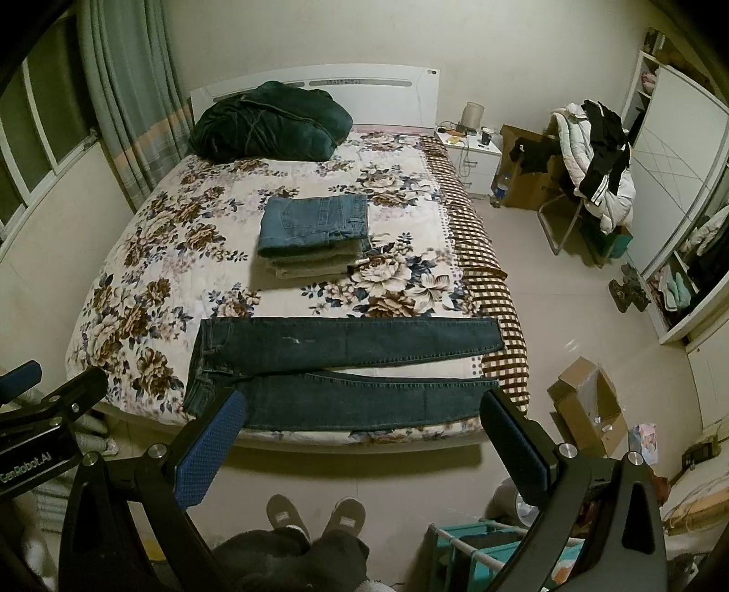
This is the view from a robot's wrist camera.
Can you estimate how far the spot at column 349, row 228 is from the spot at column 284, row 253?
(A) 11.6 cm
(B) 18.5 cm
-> B
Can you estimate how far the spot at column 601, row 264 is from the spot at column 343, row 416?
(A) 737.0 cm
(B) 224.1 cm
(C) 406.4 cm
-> B
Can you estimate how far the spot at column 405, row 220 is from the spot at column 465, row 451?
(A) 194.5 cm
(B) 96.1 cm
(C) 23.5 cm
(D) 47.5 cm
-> B
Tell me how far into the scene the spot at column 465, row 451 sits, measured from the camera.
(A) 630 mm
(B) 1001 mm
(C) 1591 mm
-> B
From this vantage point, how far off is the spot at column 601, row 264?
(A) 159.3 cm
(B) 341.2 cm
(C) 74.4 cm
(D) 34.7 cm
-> A
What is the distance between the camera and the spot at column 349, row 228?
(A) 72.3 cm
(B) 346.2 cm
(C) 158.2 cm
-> A
